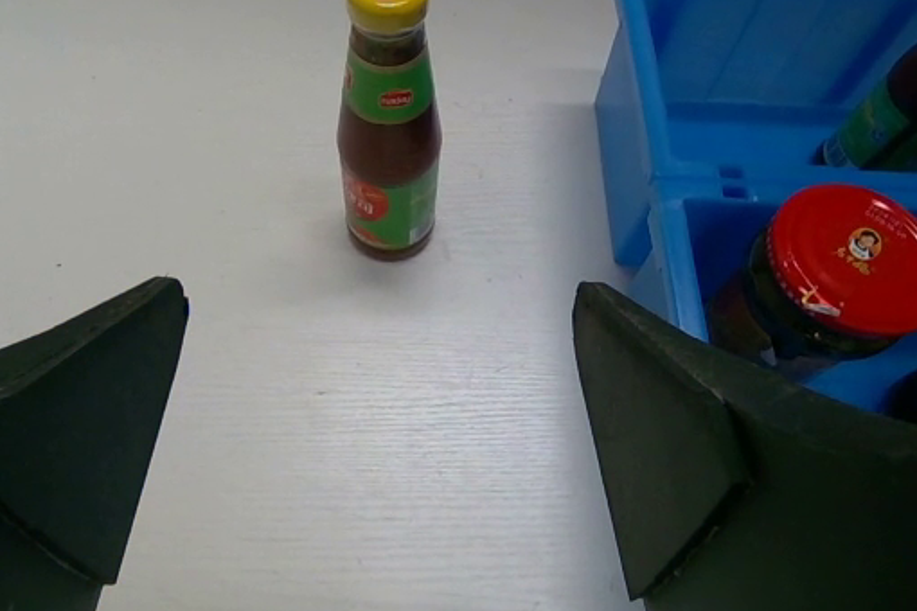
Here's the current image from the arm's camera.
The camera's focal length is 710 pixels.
Input: How far away is the green label at (387, 218) from the hand's fingertips?
Output: Approx. 22.9 centimetres.
Input: How far does the hand need to go straight ahead to be even with the blue bin at (739, 58)?
Output: Approx. 27.9 centimetres.
Input: Please say if the red-lidded jar at (847, 274) is on the left or right of the tool.
Output: Right.
Input: how far sideways is the blue bin at (739, 58) from the tool tip
Output: 21.8 centimetres right.
Input: Ignoring left-right and up-down, how far ahead of the fingers along the tool axis is the red-lidded jar at (847, 274)?
Output: Approx. 7.0 centimetres.
